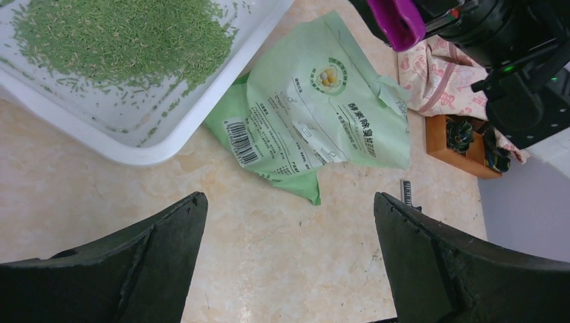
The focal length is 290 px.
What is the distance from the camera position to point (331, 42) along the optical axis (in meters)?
0.35

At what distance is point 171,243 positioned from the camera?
0.343ft

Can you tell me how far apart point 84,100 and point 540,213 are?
996 millimetres

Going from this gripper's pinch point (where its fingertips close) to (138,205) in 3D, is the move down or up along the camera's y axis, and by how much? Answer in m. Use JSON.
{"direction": "down", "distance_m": 0.036}

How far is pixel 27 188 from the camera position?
0.31m

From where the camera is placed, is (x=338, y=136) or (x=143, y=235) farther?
(x=338, y=136)

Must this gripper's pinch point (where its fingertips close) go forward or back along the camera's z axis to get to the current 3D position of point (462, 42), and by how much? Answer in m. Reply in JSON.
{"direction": "forward", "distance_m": 0.113}

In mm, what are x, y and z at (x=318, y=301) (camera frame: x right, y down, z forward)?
(46, 224, 463)

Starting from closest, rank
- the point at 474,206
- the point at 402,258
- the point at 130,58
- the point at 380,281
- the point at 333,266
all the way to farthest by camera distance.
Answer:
the point at 402,258 → the point at 130,58 → the point at 333,266 → the point at 380,281 → the point at 474,206

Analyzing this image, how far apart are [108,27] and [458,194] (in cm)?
80.6

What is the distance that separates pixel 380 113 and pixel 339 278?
0.958ft

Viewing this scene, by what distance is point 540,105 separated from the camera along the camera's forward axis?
251mm

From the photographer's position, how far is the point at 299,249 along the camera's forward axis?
18.39 inches

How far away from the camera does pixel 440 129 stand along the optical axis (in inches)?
27.17

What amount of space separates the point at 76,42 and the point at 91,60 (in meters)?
0.03

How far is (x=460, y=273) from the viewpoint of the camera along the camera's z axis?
0.239 feet

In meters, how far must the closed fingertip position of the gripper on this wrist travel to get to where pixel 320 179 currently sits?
0.38

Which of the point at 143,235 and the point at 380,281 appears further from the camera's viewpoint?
the point at 380,281

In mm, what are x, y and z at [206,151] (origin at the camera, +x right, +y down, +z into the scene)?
(-121, -15, 424)

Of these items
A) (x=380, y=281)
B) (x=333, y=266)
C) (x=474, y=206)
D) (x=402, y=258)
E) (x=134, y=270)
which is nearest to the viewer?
(x=134, y=270)

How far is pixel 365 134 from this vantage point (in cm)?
36.1

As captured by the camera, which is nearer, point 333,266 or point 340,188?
point 333,266

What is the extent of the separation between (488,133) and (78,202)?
89.5cm

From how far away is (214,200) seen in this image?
41.4 centimetres

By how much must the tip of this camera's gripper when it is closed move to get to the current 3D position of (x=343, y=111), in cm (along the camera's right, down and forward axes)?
(6.5, -8.1, 20.6)

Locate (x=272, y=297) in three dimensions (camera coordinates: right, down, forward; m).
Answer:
(-0.025, 0.200, 0.426)

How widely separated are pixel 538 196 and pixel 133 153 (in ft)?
3.05
